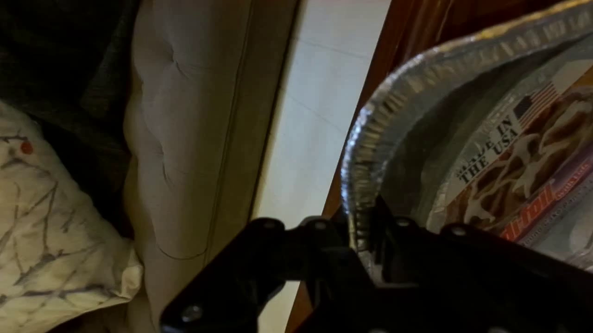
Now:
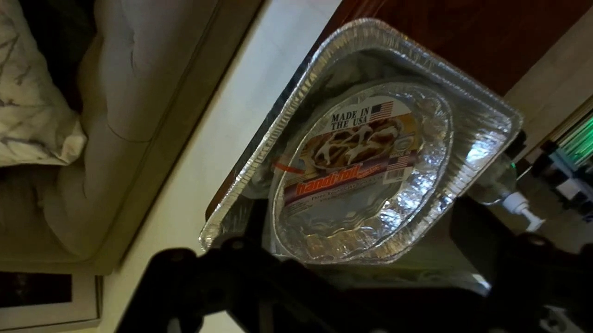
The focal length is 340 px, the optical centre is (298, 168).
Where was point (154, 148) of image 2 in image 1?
[211, 258]
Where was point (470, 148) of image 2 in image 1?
out of view
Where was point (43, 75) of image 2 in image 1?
[89, 214]
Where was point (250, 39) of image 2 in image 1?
[280, 111]
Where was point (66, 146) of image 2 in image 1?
[125, 280]
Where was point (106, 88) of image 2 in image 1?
[149, 209]
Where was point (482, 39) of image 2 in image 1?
out of view
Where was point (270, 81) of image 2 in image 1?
[316, 152]
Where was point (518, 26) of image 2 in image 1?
out of view
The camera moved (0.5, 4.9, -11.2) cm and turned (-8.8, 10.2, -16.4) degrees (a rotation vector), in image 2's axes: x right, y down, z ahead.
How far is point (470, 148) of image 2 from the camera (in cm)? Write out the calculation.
Same point in image 1: out of view, so can't triangulate
Depth by eye ≈ 42.6 cm
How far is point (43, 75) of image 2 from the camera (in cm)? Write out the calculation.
Same point in image 1: (89, 214)
Lens distortion: small
With the camera's turn undone = (89, 214) rotated by (8.8, -10.2, 16.4) degrees = (-4, 86)
Parallax in x = -4 - 43 = -47 px
Pixels from centre = -4 - 298 = -302 px
Depth = (focal length · move right - pixels from centre · move ahead) / parallax = (340 · 0.5 - (-302) · (-11.2)) / (-47) = (170 - 3382.4) / (-47) = -3212.4 / (-47) = 68.3 cm
